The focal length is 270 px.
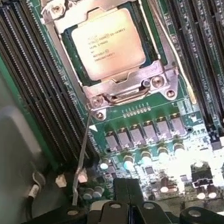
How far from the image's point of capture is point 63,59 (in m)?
0.193

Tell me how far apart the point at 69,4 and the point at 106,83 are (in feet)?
0.188

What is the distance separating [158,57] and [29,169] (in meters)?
0.135

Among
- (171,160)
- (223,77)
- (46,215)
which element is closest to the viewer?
(46,215)

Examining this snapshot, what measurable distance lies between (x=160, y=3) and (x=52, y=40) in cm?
7.9

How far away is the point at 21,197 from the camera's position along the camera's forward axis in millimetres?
201

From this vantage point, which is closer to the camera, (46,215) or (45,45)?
(46,215)

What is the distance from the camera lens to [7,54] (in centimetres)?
19.5

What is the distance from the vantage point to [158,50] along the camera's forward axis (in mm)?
178

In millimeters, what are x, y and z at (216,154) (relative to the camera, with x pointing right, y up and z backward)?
(79, -32, -203)

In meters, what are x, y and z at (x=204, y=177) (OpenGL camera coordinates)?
(0.070, -0.050, -0.203)

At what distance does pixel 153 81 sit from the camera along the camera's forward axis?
0.181m

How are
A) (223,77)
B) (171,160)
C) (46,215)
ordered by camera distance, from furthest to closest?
(171,160), (223,77), (46,215)

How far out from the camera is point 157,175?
0.220 metres

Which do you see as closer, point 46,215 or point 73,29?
point 46,215

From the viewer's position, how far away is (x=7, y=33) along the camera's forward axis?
187mm

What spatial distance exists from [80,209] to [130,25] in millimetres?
116

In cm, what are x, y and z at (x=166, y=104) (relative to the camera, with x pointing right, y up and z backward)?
(4.0, 0.6, -19.3)

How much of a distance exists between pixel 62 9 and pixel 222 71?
0.112 metres

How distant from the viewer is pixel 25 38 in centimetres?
18.7

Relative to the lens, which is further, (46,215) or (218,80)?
(218,80)

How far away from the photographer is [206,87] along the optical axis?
18.2 cm

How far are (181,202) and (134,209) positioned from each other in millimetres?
123
